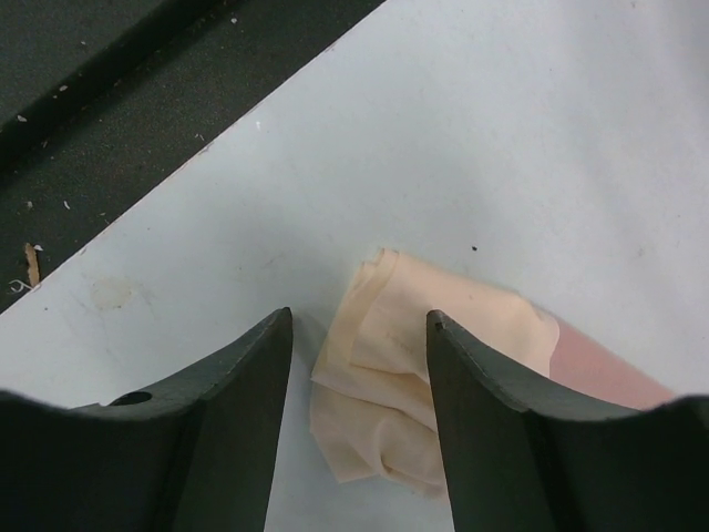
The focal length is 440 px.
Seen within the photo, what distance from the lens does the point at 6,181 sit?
0.445 feet

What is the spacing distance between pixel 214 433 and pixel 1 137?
11.2 centimetres

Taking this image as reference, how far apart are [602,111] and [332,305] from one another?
136 millimetres

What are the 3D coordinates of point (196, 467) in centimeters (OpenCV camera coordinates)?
(-2.4, 3.0, 6.4)

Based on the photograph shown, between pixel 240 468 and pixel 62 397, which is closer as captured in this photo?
pixel 240 468

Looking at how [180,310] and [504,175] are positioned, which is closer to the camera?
[180,310]

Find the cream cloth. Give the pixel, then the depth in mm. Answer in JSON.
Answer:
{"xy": [360, 321], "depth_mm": 151}

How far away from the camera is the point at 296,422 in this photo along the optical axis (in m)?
0.163

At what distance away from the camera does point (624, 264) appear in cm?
19.4

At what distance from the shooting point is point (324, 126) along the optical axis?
146mm

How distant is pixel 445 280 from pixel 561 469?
0.357ft

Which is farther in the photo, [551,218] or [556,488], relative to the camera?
[551,218]

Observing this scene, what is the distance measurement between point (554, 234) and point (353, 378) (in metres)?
0.103

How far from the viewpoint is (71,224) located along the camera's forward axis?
0.144m

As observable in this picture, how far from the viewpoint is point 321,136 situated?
14.7 centimetres

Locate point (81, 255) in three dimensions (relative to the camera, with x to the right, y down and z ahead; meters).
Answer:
(-0.086, -0.004, 0.133)

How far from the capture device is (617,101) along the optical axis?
17.8cm

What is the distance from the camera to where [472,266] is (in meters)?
0.172
